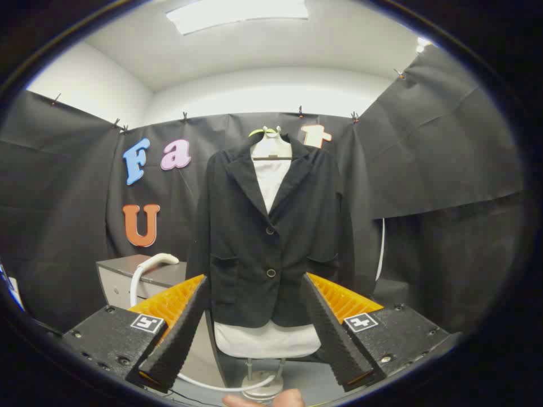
(1) Depth reading at the point at x=190, y=129? Report lengths in cm. Round it. Spell it out.
Solution: one hundred one centimetres
(2) Measure how far the point at x=246, y=260 and the point at x=117, y=269 are from each other. Report lengths in cm. Round it. Spell it out.
Solution: forty-eight centimetres
(3) depth check: the point at x=155, y=304 beyond the point at x=223, y=303? Reply YES or NO.
Solution: NO
